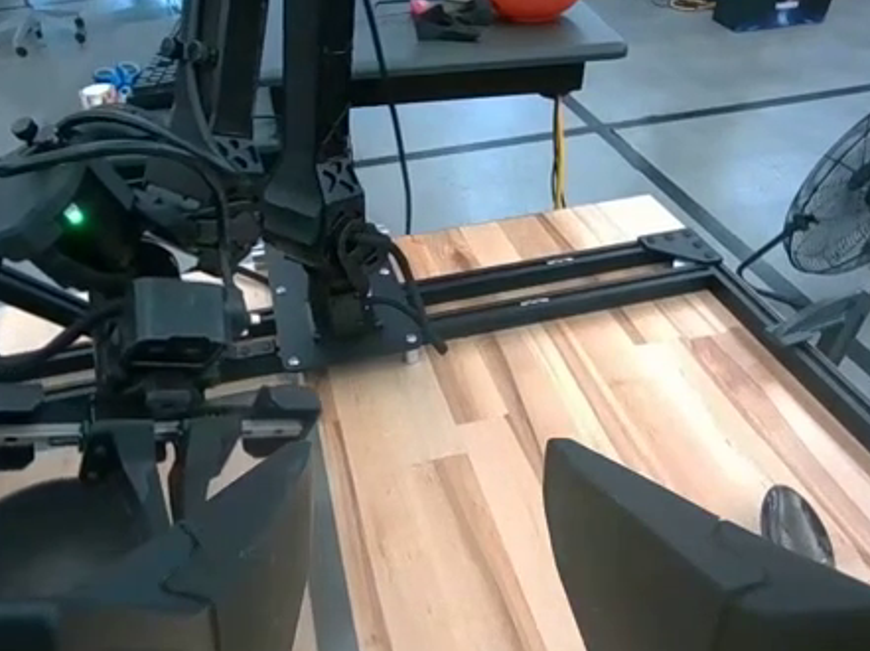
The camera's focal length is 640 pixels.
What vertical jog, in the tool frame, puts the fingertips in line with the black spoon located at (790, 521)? Down: 0.189 m
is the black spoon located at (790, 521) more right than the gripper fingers Yes
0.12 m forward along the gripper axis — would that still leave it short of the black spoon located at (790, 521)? Yes
